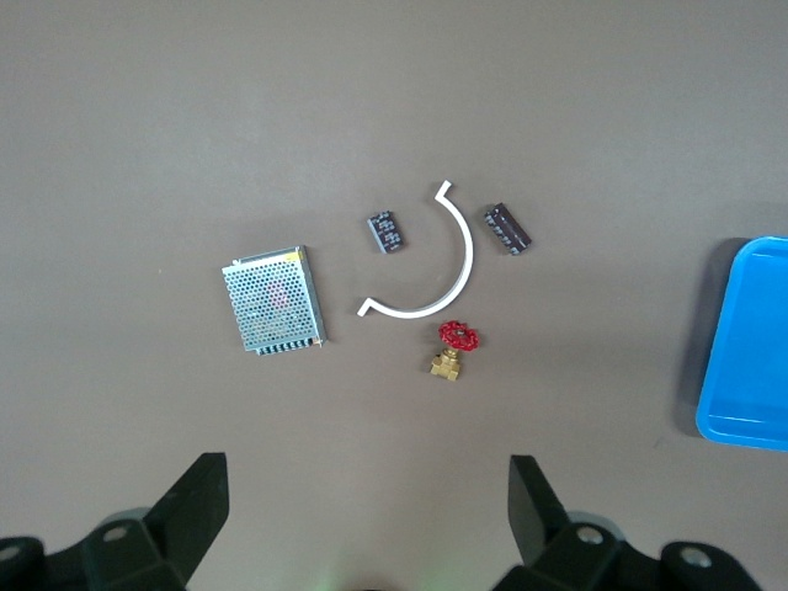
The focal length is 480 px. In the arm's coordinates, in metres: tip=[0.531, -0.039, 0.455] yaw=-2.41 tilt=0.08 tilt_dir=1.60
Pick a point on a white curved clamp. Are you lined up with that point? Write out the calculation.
White curved clamp: at (420, 313)
Spot straight below the gripper: (408, 296)
Gap right in the image ≈ 0.016 m
Gap up in the image ≈ -0.018 m
Image right, in the arm's axes = (cos(yaw), sin(yaw)) = (cos(-2.41), sin(-2.41)) = (-0.744, -0.668)
Image up, in the arm's axes = (-sin(yaw), cos(yaw)) = (0.668, -0.744)
Move = gap right × image right + gap up × image up = 0.016 × (-0.744, -0.668) + (-0.018) × (0.668, -0.744) = (-0.024, 0.003) m
New position = tip + move = (0.531, -0.039) + (-0.024, 0.003) = (0.507, -0.036) m
Length of the move = √((-0.024)² + 0.003²) = 0.024 m
Lined up (within 0.02 m)? 0.024 ≥ 0.02, so no
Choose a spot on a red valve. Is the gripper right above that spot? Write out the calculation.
Red valve: at (456, 333)
Spot straight below the gripper: (408, 296)
Gap right in the image ≈ 0.060 m
Gap up in the image ≈ -0.043 m
Image right, in the arm's axes = (cos(yaw), sin(yaw)) = (cos(-2.41), sin(-2.41)) = (-0.744, -0.668)
Image up, in the arm's axes = (-sin(yaw), cos(yaw)) = (0.668, -0.744)
Move = gap right × image right + gap up × image up = 0.060 × (-0.744, -0.668) + (-0.043) × (0.668, -0.744) = (-0.073, -0.008) m
New position = tip + move = (0.531, -0.039) + (-0.073, -0.008) = (0.458, -0.047) m
Length of the move = √((-0.073)² + (-0.008)²) = 0.073 m
Lined up (within 0.02 m)? 0.073 ≥ 0.02, so no
